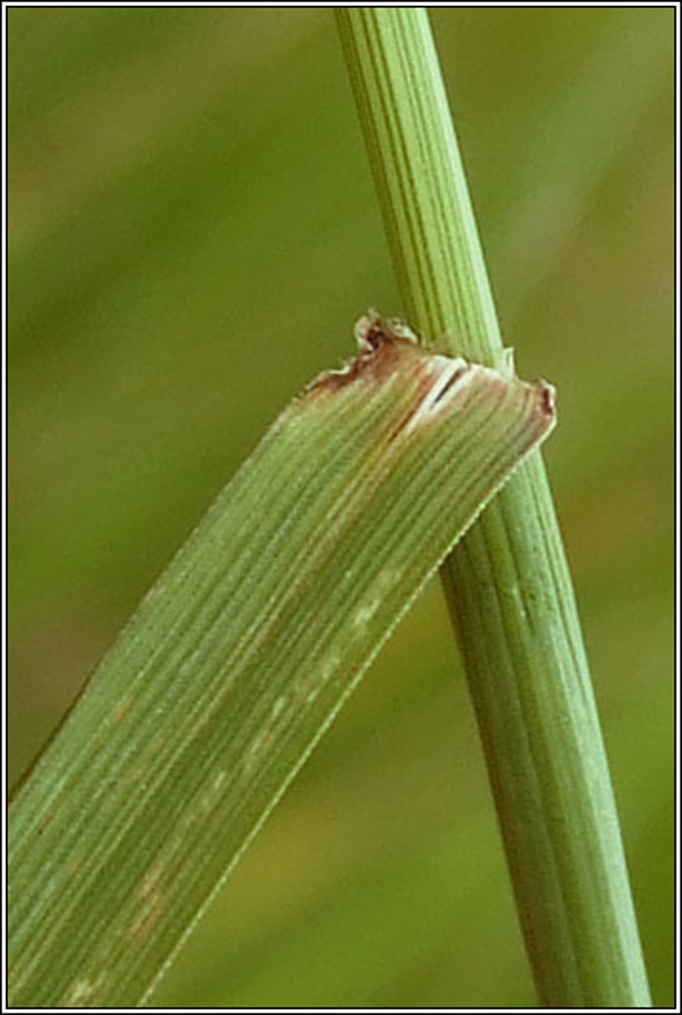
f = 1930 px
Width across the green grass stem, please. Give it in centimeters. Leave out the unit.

0.3

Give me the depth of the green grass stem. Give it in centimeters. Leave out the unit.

4.5

